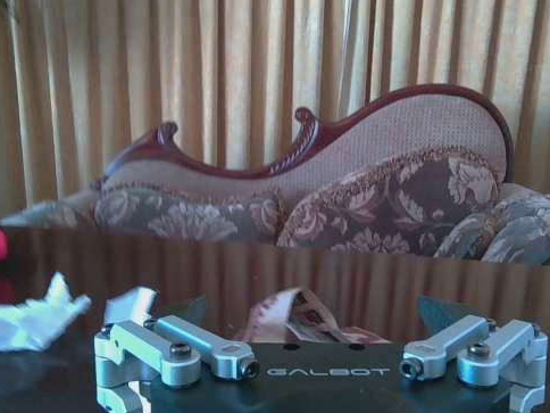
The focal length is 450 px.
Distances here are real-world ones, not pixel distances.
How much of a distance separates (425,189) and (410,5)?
1.121 m

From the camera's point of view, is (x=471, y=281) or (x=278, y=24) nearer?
(x=471, y=281)

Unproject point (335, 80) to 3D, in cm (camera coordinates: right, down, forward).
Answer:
(30.2, -62.6, 218.5)

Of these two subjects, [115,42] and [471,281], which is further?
[115,42]

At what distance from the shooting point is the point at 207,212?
1.621 m

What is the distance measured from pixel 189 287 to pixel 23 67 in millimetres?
2447

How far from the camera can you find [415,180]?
1448 mm

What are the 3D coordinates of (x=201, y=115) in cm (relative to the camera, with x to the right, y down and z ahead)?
(-38.3, -47.9, 235.0)

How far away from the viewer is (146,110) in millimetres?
2395

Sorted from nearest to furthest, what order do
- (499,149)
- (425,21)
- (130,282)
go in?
(130,282), (499,149), (425,21)

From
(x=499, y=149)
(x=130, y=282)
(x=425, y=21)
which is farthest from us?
(x=425, y=21)

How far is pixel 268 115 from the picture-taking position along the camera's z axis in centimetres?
228.3

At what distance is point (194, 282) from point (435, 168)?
114.0 cm

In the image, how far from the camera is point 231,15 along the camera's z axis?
219.3 cm

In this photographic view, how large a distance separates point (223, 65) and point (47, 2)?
3.201 ft

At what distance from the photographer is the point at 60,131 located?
2.454m

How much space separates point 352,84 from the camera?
217.1 cm

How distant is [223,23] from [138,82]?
552 mm

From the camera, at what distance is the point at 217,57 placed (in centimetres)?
225.2

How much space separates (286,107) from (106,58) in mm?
990

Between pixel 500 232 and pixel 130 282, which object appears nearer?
pixel 130 282

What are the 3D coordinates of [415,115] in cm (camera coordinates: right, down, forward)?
(52.3, -33.9, 163.3)

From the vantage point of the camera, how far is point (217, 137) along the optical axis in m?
2.348
